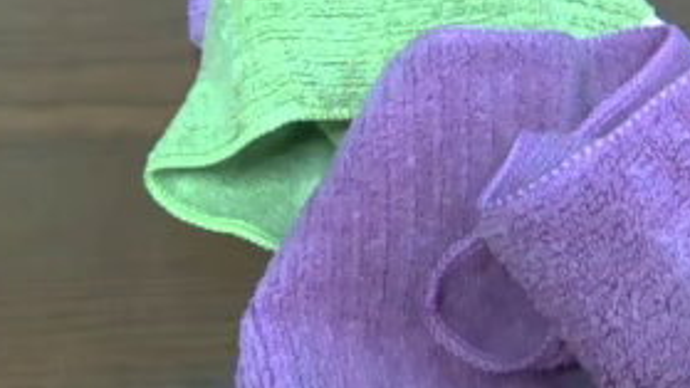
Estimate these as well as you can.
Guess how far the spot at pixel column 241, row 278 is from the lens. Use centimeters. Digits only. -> 26.3
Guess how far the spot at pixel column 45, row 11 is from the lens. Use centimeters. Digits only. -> 35.4
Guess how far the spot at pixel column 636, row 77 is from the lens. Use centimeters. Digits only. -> 24.9
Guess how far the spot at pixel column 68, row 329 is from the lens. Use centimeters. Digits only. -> 24.3
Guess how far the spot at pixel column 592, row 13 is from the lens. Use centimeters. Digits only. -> 27.9
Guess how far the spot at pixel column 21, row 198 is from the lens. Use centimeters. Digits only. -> 27.8
